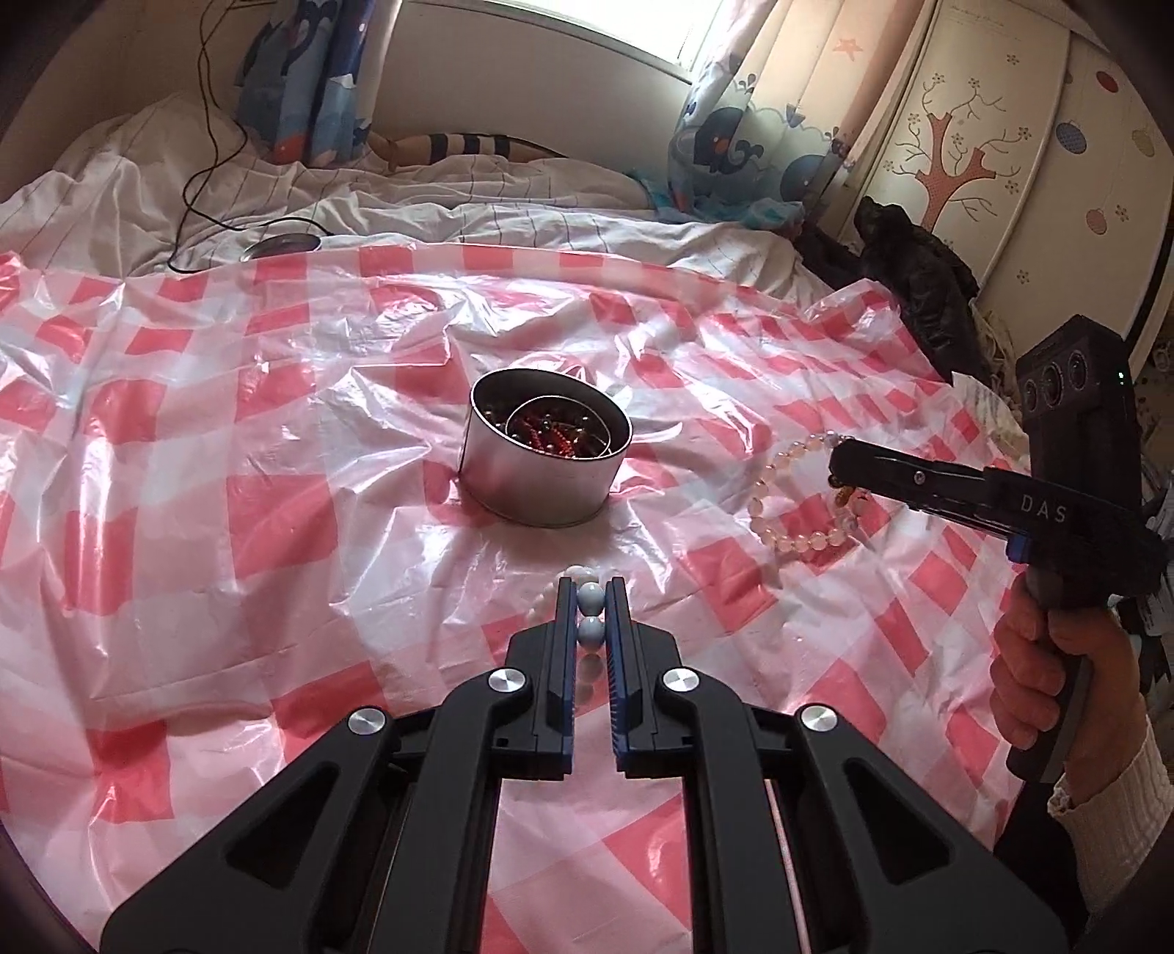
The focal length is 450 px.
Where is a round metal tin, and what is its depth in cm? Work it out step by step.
Pixel: (547, 470)
Endpoints: (464, 436), (622, 462)
Span in the image = sqrt((622 - 464)^2 + (462 - 436)^2) = 160 px
Actual span: about 8.8 cm
Depth = focal length * actual span / span in the image = 450 * 8.8 / 160 = 24.8 cm
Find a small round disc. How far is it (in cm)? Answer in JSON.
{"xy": [282, 243], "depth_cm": 38.6}
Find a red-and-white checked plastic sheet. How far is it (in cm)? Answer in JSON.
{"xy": [256, 477], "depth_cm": 18.1}
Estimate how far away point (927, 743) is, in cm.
17.9
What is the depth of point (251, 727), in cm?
12.8
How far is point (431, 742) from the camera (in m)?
0.061
